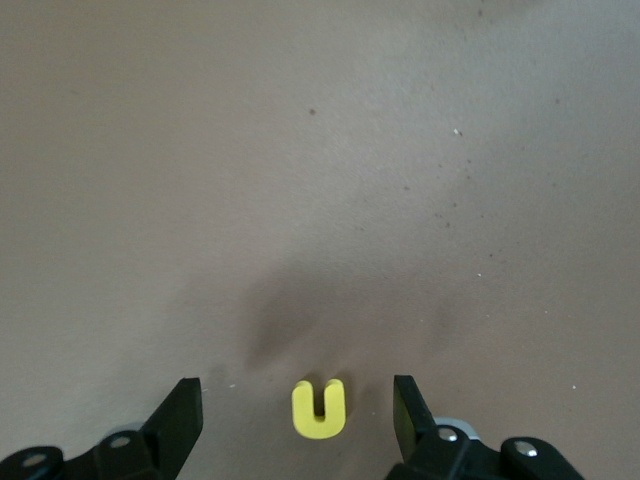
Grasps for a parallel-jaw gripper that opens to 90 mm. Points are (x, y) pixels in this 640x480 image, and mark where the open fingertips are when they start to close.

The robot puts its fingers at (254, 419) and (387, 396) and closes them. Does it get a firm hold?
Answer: Yes

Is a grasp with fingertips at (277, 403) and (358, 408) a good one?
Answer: Yes

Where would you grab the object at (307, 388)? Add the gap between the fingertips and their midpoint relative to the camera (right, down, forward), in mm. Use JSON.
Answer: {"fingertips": [[271, 412], [368, 400]], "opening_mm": 46, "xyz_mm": [-1, 76, 180]}

